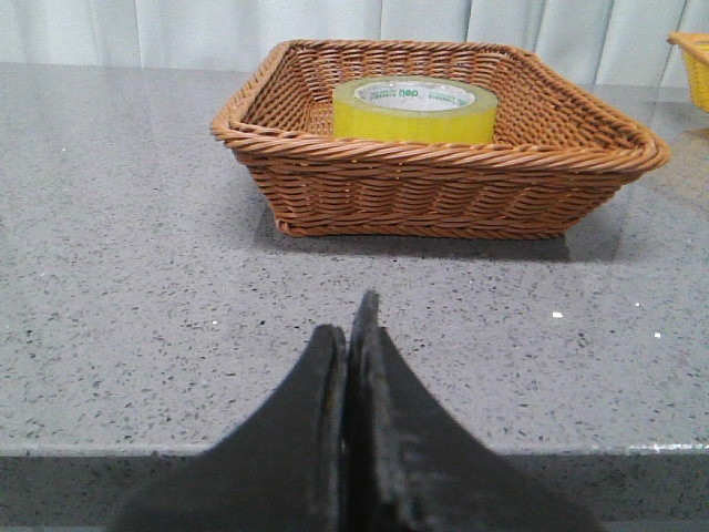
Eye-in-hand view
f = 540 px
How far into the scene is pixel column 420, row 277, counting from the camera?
around 28.3 centimeters

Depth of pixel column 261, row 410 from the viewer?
around 7.6 centimeters

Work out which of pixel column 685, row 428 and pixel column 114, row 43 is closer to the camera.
pixel column 685, row 428

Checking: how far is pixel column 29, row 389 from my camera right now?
around 20.3 centimeters

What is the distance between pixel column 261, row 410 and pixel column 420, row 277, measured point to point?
around 21.2 centimeters

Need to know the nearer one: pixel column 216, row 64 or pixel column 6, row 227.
pixel column 6, row 227

